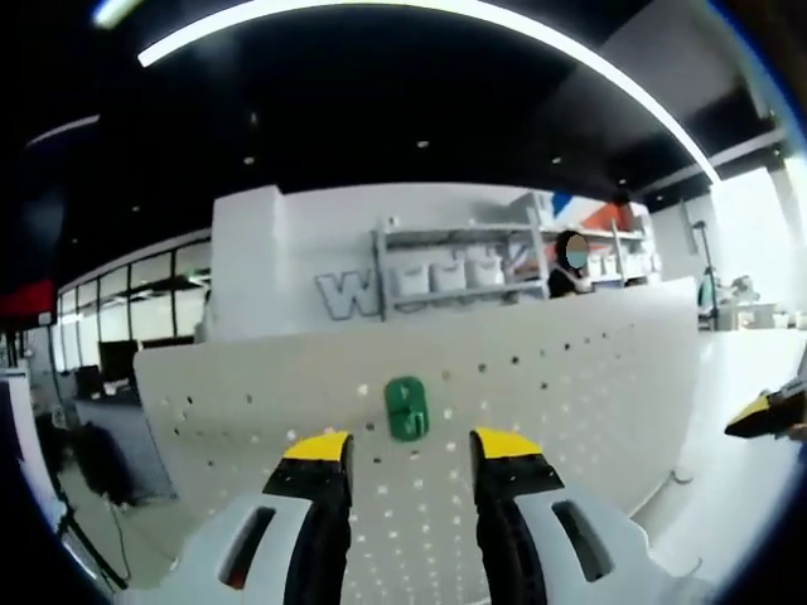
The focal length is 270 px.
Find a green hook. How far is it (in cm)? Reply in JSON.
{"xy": [406, 409], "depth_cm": 15.8}
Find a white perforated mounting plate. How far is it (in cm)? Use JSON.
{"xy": [555, 403], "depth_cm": 17.9}
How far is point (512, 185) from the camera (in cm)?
289.7
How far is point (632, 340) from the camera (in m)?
0.200
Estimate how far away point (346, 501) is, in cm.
6.4
